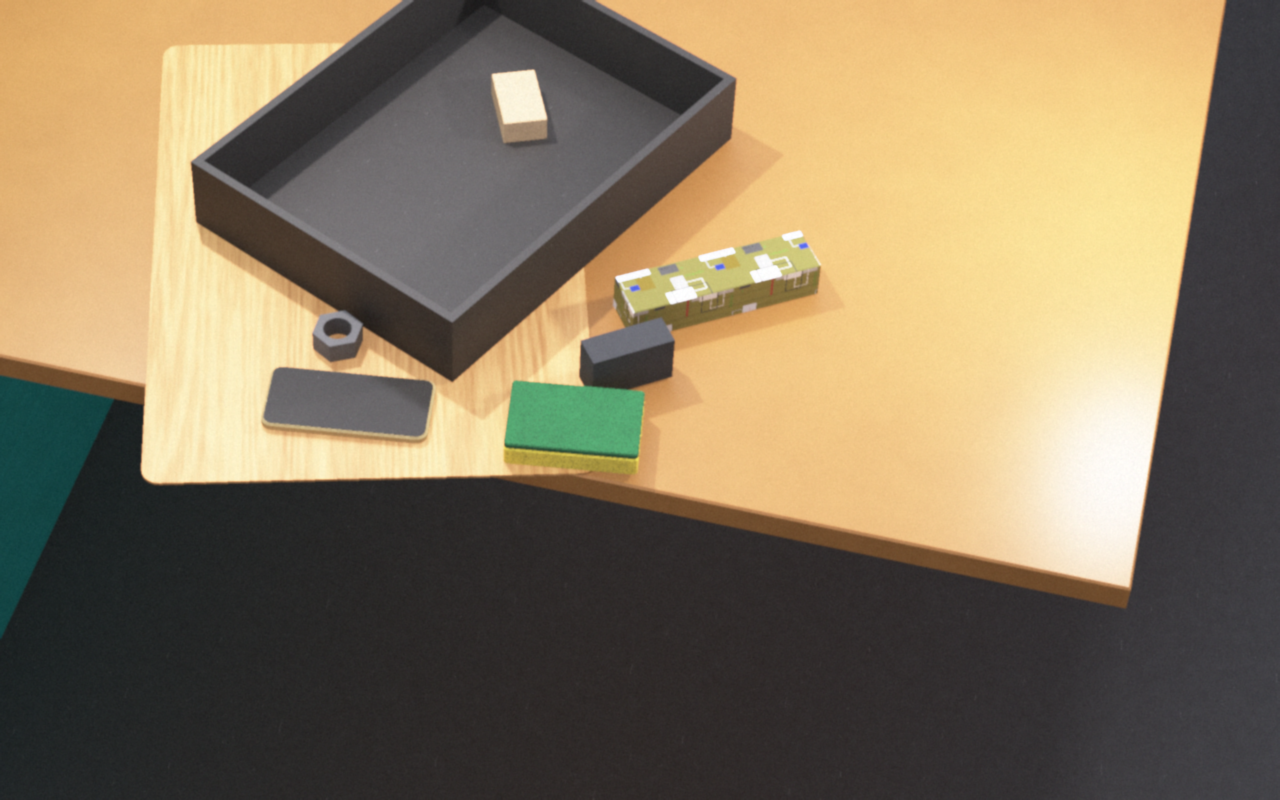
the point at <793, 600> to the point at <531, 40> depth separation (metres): 0.49
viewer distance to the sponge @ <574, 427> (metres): 2.58
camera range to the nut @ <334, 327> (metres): 2.67
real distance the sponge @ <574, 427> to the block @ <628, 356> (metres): 0.08
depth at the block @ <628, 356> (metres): 2.62
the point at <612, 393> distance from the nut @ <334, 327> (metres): 0.26
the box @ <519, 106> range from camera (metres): 2.84
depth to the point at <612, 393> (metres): 2.61
